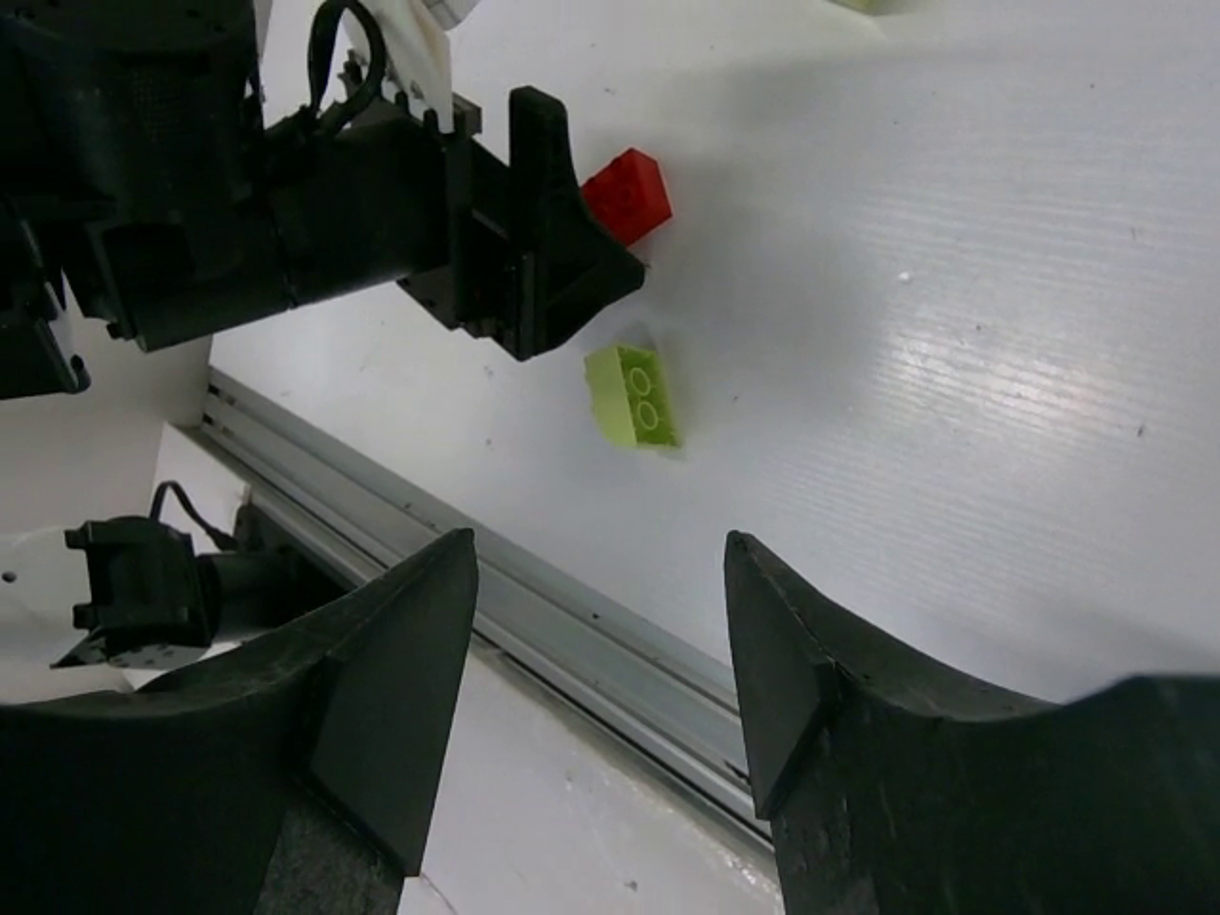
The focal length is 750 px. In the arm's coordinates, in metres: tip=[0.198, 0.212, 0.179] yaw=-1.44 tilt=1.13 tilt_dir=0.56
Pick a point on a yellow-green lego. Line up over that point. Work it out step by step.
Yellow-green lego: at (633, 399)
Spot straight below the gripper: (909, 540)
Offset right in the picture ≈ -0.108 m
Offset up in the picture ≈ 0.060 m
Picture right, in the arm's axes = (cos(yaw), sin(yaw)) = (cos(-1.44), sin(-1.44)) = (0.130, -0.991)
Picture up, in the arm's axes = (-sin(yaw), cos(yaw)) = (0.991, 0.130)
Move = offset right × picture right + offset up × picture up = -0.108 × (0.130, -0.991) + 0.060 × (0.991, 0.130) = (0.045, 0.115) m
Target = tip + move = (0.198, 0.212) + (0.045, 0.115) = (0.243, 0.327) m
Distance to move = √(0.045² + 0.115²) = 0.123 m
Lined up already (within 0.02 m)? 0.123 ≥ 0.02, so no
